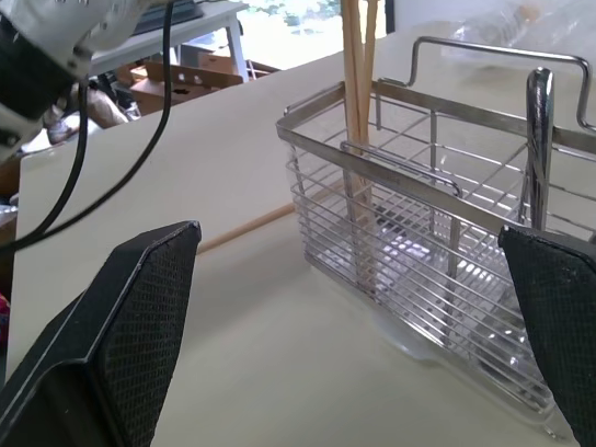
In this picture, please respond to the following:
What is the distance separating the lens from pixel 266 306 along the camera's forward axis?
0.342 m

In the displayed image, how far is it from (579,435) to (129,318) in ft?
0.255

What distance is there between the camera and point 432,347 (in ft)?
0.957

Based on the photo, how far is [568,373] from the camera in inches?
3.07

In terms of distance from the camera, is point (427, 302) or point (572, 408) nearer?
point (572, 408)

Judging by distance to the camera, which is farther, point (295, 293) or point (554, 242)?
point (295, 293)

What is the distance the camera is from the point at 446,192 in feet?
0.653

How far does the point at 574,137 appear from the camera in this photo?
0.732 feet

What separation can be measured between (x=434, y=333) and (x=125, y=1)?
275 mm

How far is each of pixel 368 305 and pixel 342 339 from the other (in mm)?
36

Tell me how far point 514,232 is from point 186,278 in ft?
0.237

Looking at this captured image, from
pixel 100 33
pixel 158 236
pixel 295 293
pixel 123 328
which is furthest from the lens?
pixel 295 293

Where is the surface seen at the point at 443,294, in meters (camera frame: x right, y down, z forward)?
(0.100, 0.049, 0.302)

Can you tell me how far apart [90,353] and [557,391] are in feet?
0.265

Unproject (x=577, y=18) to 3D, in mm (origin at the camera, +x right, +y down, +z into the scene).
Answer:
(330, -242, 508)

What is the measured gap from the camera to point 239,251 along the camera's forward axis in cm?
39.7

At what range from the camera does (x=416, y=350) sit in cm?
29.3

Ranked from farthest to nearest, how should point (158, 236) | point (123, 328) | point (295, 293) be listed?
point (295, 293)
point (158, 236)
point (123, 328)

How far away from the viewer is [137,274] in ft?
0.226

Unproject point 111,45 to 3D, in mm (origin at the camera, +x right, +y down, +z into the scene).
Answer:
(-110, -105, 246)

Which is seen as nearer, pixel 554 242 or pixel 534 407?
pixel 554 242

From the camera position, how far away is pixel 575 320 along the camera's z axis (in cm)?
7.5
